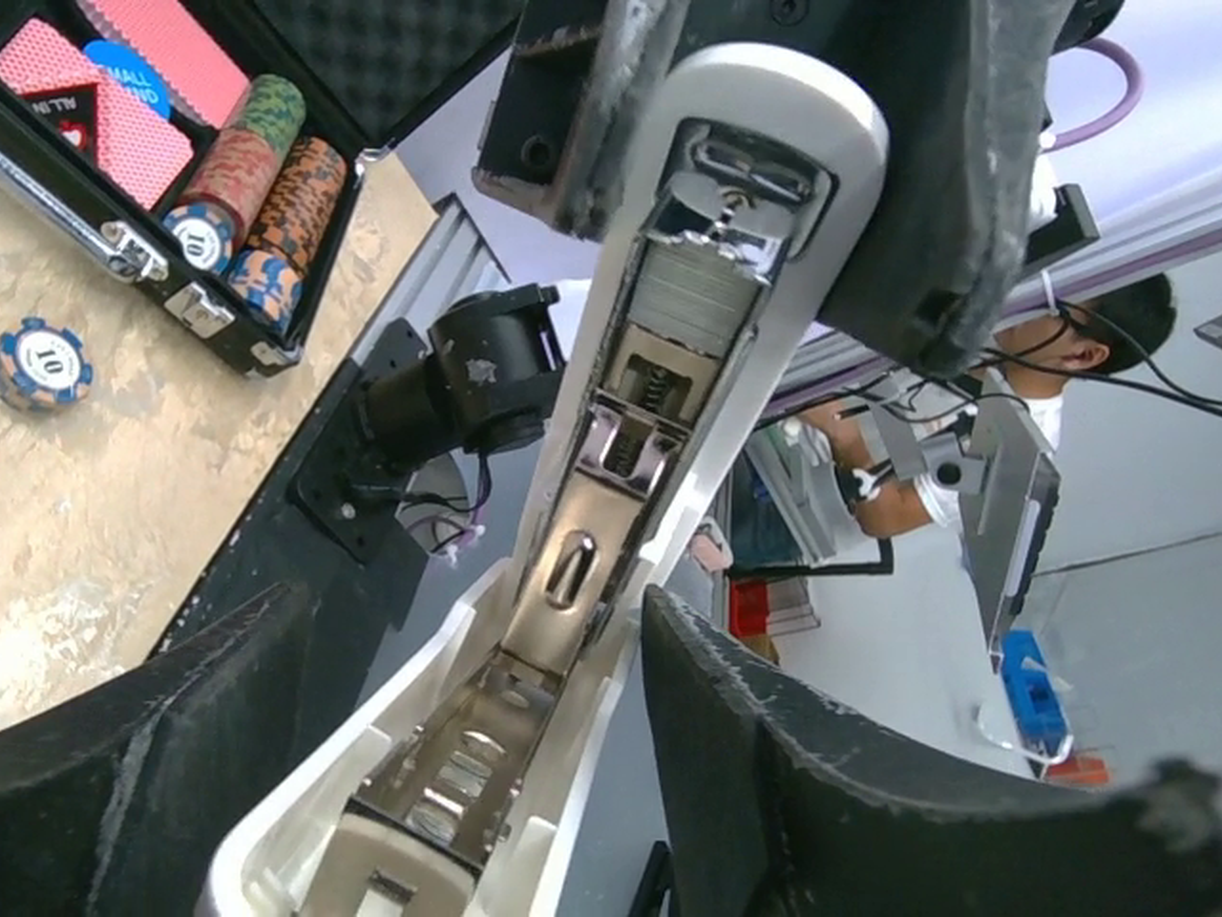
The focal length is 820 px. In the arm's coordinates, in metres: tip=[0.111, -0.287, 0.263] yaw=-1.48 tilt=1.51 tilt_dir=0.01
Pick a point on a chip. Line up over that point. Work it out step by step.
Chip: pixel (37, 367)
Where the gripper would land: (474, 600)
Gap right in the image ≈ -0.016 m
Gap up in the image ≈ 0.172 m
Image right, in the arm's axes = (cos(yaw), sin(yaw)) = (cos(-1.48), sin(-1.48)) = (0.091, -0.996)
Image up, in the arm's axes = (-sin(yaw), cos(yaw)) = (0.996, 0.091)
Move = gap right × image right + gap up × image up = -0.016 × (0.091, -0.996) + 0.172 × (0.996, 0.091) = (0.170, 0.032) m
New position = tip + move = (0.111, -0.287) + (0.170, 0.032) = (0.281, -0.255) m
Length of the move = √(0.170² + 0.032²) = 0.173 m
Lined up to begin with (within 0.02 m)? 0.173 ≥ 0.02, so no
